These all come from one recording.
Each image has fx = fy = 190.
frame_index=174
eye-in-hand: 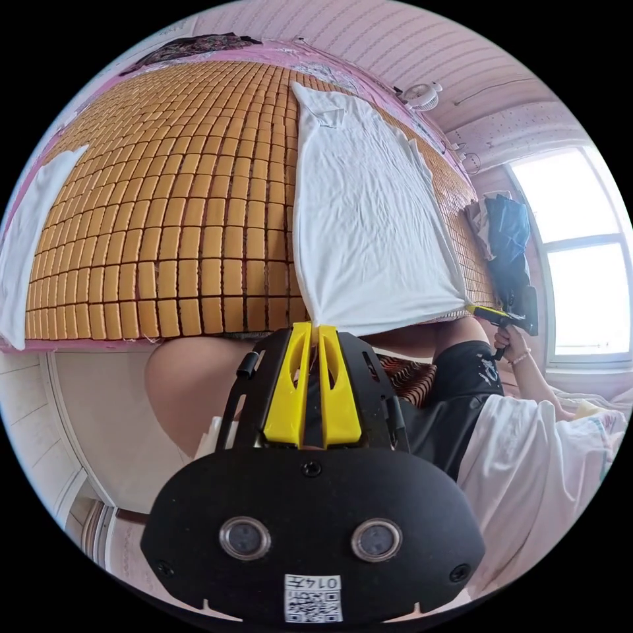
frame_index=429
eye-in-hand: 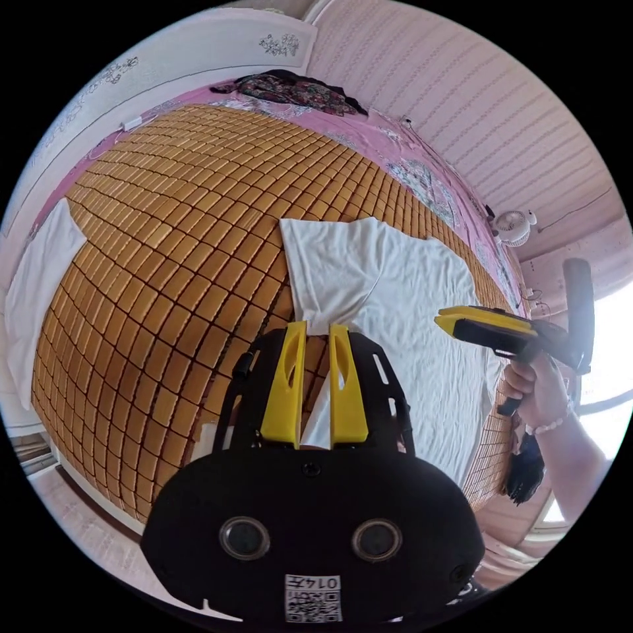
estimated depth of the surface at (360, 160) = 0.367 metres
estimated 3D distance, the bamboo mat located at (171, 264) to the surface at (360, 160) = 0.490 metres
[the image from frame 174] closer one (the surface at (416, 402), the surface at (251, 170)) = the surface at (251, 170)
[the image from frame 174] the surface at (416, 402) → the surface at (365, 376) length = 0.364 metres
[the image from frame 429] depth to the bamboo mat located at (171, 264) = 0.177 metres
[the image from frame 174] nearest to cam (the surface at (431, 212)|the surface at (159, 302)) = the surface at (159, 302)
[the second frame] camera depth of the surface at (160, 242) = 0.176 metres
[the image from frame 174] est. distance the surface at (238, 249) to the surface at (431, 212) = 0.525 metres
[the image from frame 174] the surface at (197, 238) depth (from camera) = 0.172 metres
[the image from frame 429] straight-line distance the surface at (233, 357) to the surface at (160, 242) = 0.184 metres
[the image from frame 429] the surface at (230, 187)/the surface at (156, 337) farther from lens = the surface at (230, 187)
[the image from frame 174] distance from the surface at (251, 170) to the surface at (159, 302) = 0.215 metres
